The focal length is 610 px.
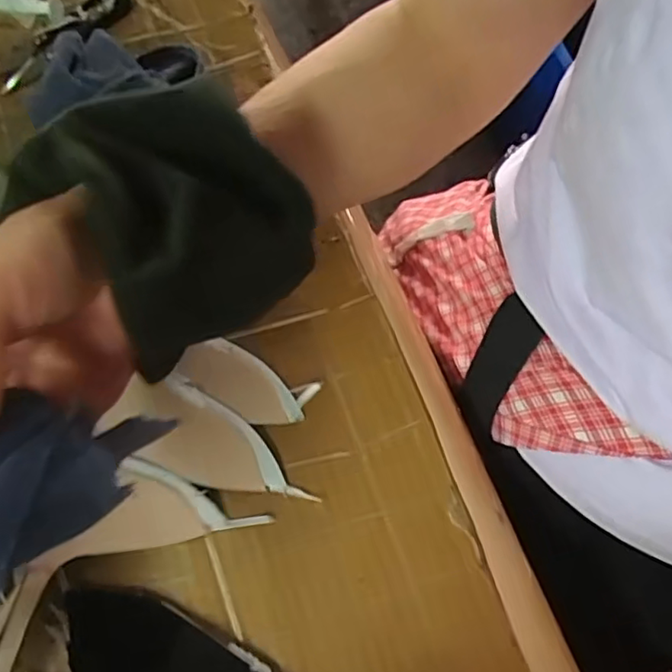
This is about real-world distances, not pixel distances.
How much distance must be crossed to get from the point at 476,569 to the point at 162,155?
0.800 feet

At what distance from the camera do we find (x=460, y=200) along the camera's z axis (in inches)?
19.21

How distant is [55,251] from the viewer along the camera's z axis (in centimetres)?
22.9

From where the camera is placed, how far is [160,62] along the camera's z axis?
15.81 inches

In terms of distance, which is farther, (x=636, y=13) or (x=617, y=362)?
(x=617, y=362)

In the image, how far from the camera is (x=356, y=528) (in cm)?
31.5

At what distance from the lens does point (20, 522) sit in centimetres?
19.8

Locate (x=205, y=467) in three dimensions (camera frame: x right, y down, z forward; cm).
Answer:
(-7.0, 7.1, 32.0)

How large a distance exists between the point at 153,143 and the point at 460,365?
0.218 metres

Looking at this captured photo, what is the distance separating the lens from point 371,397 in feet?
1.124

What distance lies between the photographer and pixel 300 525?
316mm

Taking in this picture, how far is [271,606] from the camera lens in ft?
0.986

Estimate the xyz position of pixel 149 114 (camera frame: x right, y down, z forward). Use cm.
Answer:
(-7.1, -8.3, 25.0)

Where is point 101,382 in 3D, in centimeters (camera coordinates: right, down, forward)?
(-9.6, 2.0, 25.2)

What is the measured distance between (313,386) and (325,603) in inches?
4.62

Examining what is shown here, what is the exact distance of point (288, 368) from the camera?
1.141 ft

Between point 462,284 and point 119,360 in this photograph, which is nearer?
point 119,360

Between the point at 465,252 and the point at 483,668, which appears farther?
the point at 465,252

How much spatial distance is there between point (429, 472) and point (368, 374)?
0.065 metres

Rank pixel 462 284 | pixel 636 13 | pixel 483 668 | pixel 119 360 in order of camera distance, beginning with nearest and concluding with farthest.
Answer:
pixel 636 13, pixel 119 360, pixel 483 668, pixel 462 284

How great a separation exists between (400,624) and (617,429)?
150 millimetres

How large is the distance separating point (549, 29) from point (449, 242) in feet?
0.471

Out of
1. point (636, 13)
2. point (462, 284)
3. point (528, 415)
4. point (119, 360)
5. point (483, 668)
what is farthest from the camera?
point (462, 284)
